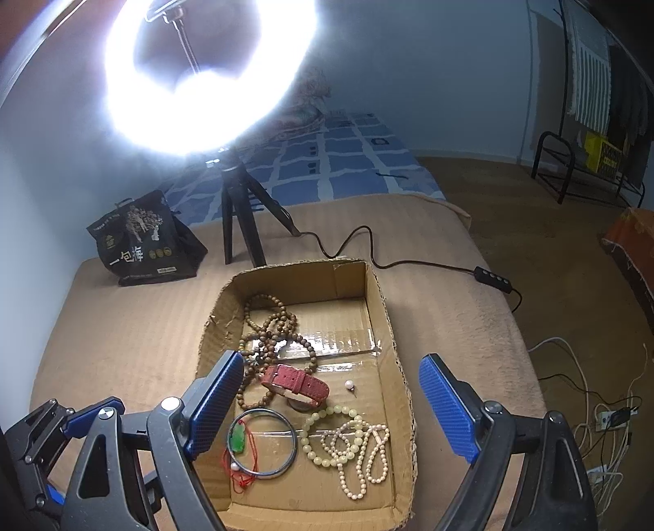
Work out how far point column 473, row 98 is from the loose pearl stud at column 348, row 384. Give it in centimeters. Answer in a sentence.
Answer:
The segment joining point column 473, row 98 and the loose pearl stud at column 348, row 384 has a length of 177 cm.
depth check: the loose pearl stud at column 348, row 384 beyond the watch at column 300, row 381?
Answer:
Yes.
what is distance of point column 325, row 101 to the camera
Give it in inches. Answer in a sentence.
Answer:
Seen from the camera, point column 325, row 101 lies at a depth of 47 in.
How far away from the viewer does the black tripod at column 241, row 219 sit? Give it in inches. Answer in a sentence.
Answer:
The black tripod at column 241, row 219 appears at a camera distance of 12 in.
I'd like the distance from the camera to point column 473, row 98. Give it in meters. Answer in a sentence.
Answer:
The camera sees point column 473, row 98 at a depth of 1.07 m.
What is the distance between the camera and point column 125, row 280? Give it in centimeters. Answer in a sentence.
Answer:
The z-distance from the camera to point column 125, row 280 is 40 cm.
